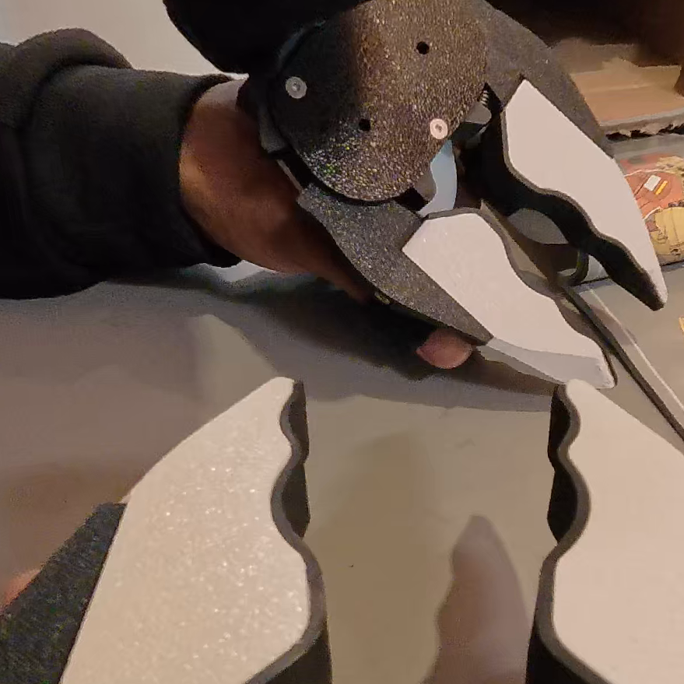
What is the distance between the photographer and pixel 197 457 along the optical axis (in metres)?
0.10

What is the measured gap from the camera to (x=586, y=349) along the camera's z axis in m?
0.21

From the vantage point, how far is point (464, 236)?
20.1 centimetres

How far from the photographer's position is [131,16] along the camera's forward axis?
0.55 m

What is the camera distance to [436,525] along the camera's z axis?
194mm

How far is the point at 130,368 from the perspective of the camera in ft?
0.84

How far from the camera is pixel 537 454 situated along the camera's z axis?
8.36 inches
